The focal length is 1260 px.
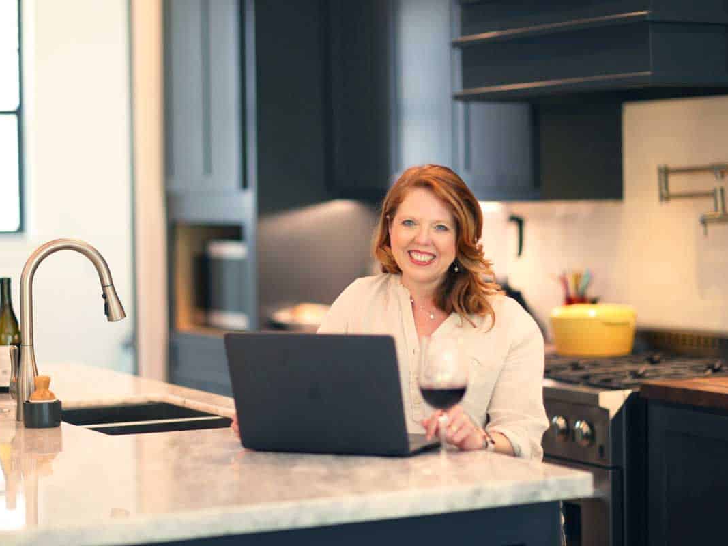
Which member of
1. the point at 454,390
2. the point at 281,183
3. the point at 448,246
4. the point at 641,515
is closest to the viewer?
the point at 454,390

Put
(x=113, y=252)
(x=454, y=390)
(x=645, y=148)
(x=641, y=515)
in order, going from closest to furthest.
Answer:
(x=454, y=390) < (x=641, y=515) < (x=645, y=148) < (x=113, y=252)

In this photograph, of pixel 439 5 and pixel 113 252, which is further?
pixel 113 252

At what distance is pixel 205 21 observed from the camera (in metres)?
5.52

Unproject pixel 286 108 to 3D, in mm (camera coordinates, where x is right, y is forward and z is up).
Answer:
(-326, 5327, 697)

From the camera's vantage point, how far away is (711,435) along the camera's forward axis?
136 inches

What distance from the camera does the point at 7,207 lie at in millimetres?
6529

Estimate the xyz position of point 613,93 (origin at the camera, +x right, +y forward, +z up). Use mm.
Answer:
(847, 4284, 611)

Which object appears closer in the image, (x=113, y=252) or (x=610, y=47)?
(x=610, y=47)

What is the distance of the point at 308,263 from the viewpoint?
543cm

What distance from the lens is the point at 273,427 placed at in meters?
2.23

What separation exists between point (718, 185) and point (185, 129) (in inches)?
98.2

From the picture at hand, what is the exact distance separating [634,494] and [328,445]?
1.79 metres

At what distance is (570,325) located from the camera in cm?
435

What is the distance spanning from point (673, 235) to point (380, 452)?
2.49m

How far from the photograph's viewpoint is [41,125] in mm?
6455

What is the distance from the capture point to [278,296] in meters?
5.35

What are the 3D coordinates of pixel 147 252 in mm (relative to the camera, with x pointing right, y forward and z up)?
(-1004, 5844, 93)

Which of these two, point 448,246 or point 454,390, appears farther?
point 448,246

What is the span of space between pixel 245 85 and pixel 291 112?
0.74 feet

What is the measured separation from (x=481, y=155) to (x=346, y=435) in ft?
8.62

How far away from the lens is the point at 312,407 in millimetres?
2170

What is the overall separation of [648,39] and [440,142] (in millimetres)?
1270
